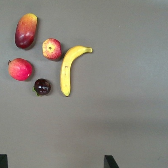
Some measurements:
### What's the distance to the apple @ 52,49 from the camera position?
54.1 cm

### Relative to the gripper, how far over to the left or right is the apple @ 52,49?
3.6 cm left

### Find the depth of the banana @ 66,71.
57.4 cm

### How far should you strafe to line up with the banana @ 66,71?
1.3 cm right

